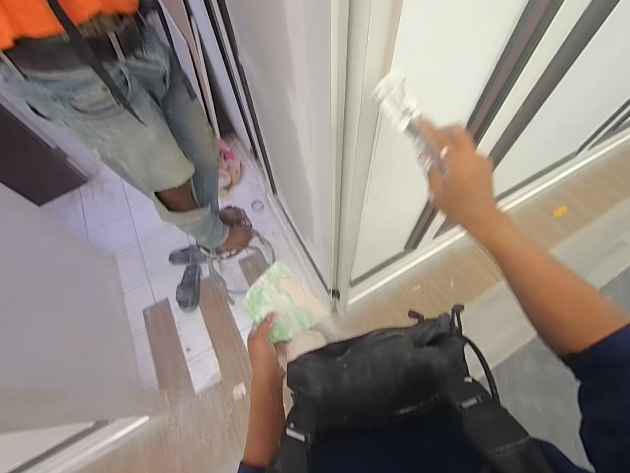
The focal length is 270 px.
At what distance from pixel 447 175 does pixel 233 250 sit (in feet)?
3.488

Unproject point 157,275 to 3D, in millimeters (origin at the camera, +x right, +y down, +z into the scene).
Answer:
(-1029, 258, 1785)

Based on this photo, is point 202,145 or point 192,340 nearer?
point 202,145

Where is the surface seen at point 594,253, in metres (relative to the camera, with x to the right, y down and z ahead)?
(1.615, 0.099, 1.582)

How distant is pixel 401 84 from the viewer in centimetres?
35.3

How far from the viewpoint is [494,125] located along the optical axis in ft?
2.274

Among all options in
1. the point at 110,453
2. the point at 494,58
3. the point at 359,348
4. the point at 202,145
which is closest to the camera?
the point at 359,348

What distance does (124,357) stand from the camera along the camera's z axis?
55.25 inches

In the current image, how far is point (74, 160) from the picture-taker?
209.5cm

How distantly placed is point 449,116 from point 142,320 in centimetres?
182.1

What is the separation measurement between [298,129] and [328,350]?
43.8 cm

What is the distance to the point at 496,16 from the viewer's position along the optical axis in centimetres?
45.6

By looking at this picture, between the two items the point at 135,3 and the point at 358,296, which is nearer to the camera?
the point at 135,3

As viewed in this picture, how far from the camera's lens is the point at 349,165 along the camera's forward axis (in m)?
0.554

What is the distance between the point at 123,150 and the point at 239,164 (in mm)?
1534

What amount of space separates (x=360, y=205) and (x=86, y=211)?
2295mm

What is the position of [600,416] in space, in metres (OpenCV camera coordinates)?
(0.272, 0.172, 0.261)

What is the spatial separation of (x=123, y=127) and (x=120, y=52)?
126mm

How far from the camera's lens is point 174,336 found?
157.0 cm

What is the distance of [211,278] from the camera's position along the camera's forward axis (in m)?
1.616

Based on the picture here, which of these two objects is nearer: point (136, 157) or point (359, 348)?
point (359, 348)

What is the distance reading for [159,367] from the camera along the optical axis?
1476 mm

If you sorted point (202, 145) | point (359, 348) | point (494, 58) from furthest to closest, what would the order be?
point (202, 145)
point (494, 58)
point (359, 348)
